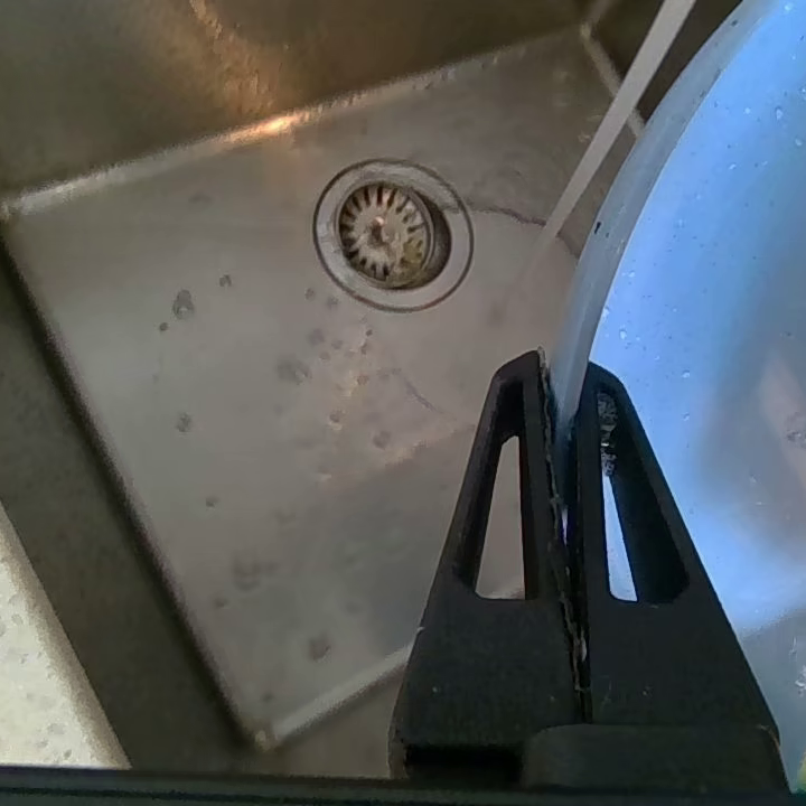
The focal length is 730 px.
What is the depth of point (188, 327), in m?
0.496
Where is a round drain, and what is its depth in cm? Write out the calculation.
Location: (392, 222)
Opposite edges: (315, 235), (471, 235)
Size in pixels = 471 - 315 = 156 px
Actual size ≈ 12.1 cm
Depth = focal length × actual size / size in pixels = 730 × 12.1 / 156 = 56.6 cm
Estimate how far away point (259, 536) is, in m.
0.474
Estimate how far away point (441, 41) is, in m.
0.569
